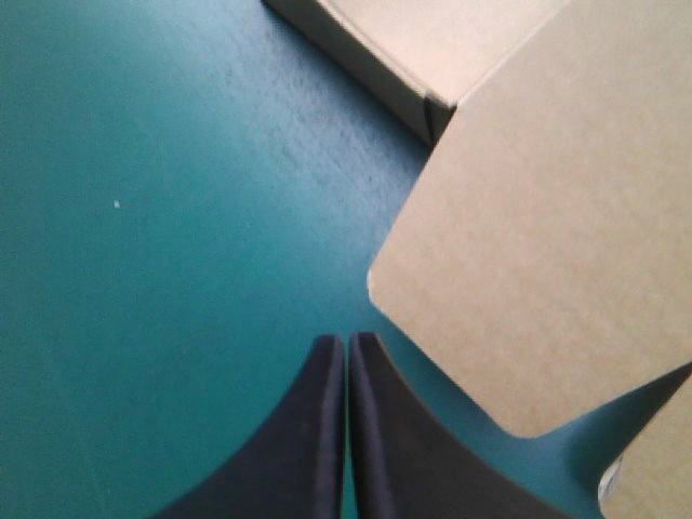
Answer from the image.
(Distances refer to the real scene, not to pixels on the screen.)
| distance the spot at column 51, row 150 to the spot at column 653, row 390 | 0.417 m. |
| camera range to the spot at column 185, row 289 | 0.360 m. |
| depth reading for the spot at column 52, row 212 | 0.379 m. |
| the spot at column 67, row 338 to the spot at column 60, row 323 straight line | 0.012 m. |
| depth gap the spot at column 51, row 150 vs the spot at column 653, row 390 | 0.080 m. |
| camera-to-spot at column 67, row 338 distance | 0.369 m. |
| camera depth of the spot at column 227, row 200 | 0.361 m. |
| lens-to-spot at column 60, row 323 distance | 0.371 m. |
